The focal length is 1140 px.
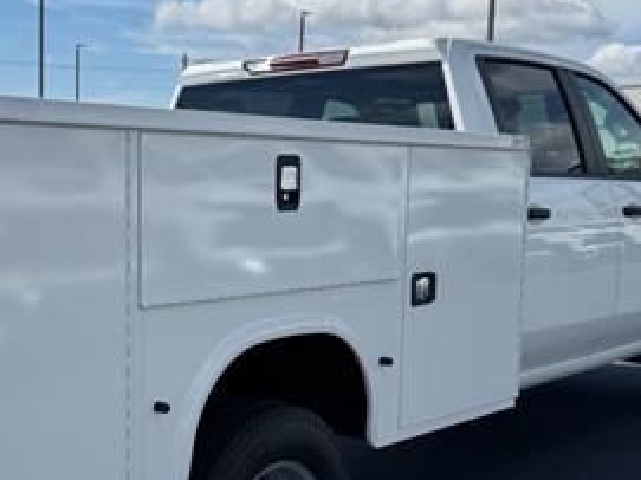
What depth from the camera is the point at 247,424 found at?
3507 millimetres

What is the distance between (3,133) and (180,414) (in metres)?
1.01

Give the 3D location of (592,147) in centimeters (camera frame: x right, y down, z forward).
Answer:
(134, -45, 601)

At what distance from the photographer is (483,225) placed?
463 cm

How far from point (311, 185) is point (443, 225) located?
875mm

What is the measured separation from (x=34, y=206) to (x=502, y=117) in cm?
306

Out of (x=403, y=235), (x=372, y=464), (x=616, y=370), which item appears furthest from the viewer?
(x=616, y=370)

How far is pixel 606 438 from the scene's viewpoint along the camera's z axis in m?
7.28

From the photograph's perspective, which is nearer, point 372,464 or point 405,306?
point 405,306

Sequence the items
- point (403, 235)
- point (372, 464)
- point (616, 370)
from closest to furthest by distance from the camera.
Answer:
point (403, 235) → point (372, 464) → point (616, 370)

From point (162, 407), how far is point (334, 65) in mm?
2773

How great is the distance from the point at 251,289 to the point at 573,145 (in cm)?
290

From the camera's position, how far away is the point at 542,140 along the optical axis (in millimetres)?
5574

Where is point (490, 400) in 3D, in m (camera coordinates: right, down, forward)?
(0.69, 0.66, 4.77)

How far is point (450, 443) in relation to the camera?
7078 mm

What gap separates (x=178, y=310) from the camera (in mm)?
3156

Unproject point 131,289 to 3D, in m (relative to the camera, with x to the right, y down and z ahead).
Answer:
(-0.50, 0.13, 2.98)

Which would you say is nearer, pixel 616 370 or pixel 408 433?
pixel 408 433

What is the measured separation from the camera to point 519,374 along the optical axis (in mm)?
5123

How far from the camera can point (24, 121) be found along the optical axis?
8.64 feet

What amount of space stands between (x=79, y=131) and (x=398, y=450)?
4453mm

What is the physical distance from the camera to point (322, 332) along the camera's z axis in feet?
12.2

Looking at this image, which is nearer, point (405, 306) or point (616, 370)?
point (405, 306)
